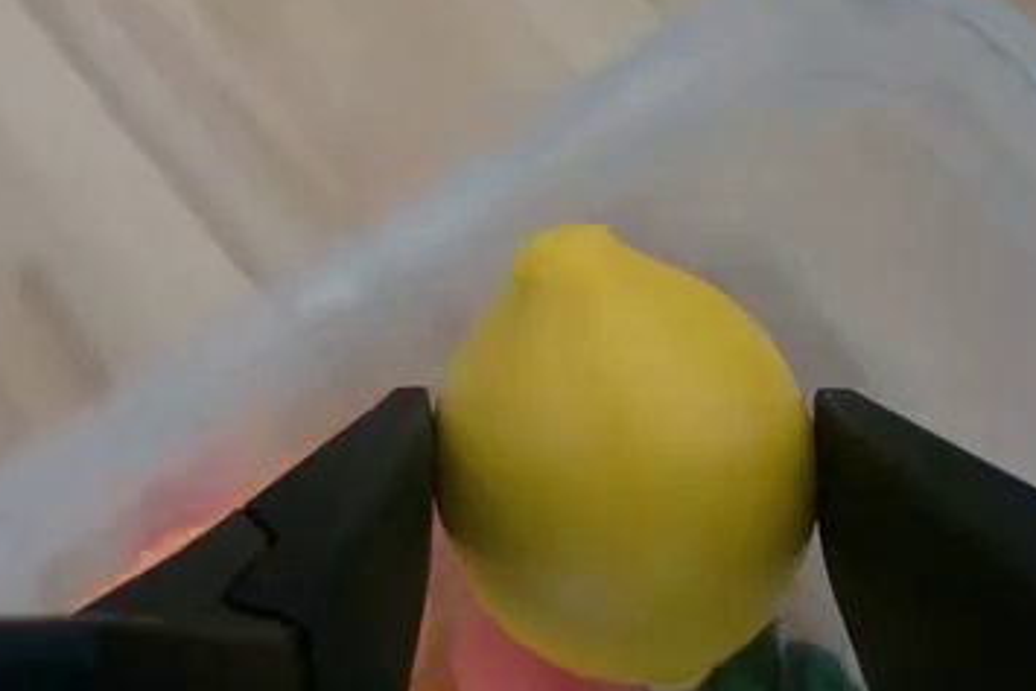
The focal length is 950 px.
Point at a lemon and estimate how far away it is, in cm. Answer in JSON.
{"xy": [623, 406], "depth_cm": 9.1}
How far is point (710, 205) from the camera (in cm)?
16.4
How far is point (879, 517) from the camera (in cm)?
9.0
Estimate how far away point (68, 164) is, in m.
0.183
